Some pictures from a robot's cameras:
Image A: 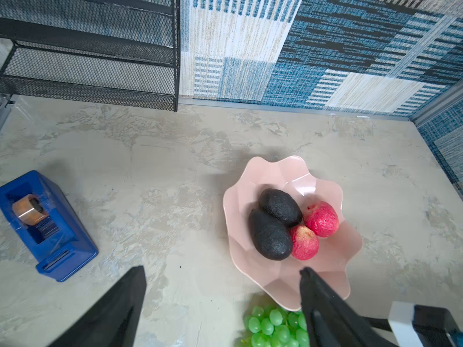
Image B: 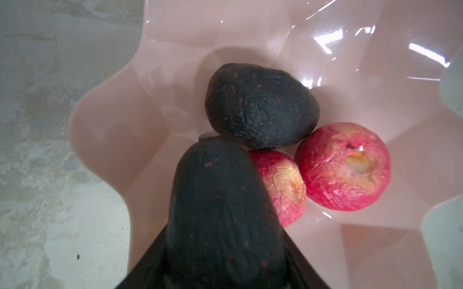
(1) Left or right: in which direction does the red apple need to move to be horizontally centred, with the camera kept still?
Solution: left
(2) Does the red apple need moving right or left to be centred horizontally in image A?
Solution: left
